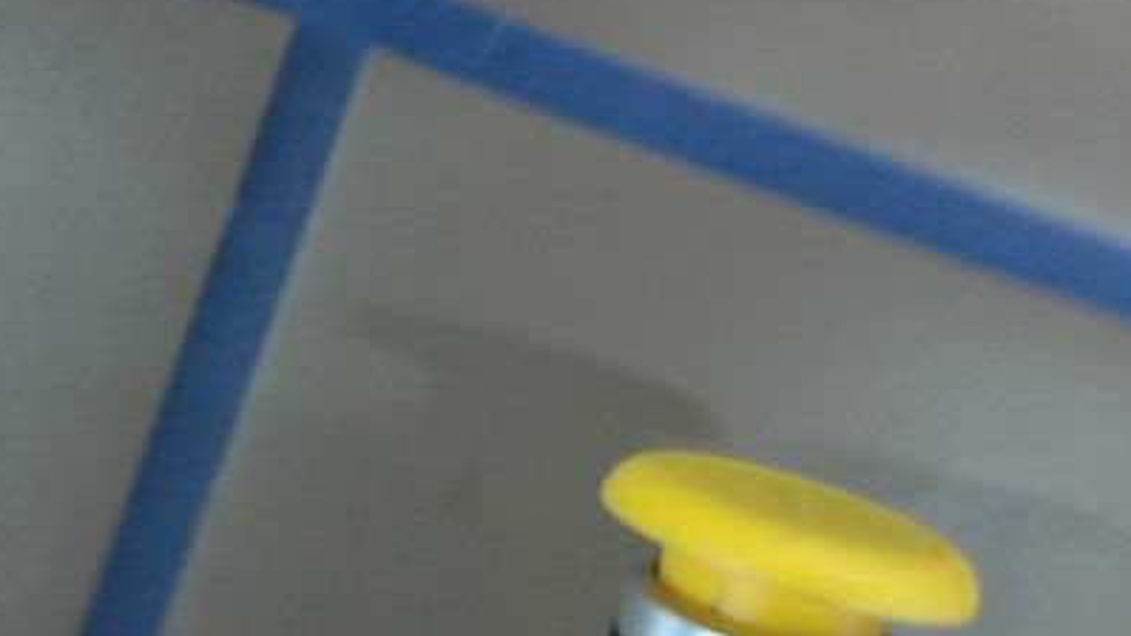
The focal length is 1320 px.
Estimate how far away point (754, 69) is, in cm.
18.0
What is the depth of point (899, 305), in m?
0.181
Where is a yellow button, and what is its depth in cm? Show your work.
Location: (780, 560)
Endpoints: (604, 493), (943, 623)
Apparent size = sqrt((943 - 604)^2 + (623 - 493)^2) = 363 px
Actual size ≈ 3.7 cm
Distance from the camera = focal length * actual size / apparent size = 1320 * 3.7 / 363 = 13.5 cm
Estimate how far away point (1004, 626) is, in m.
0.182
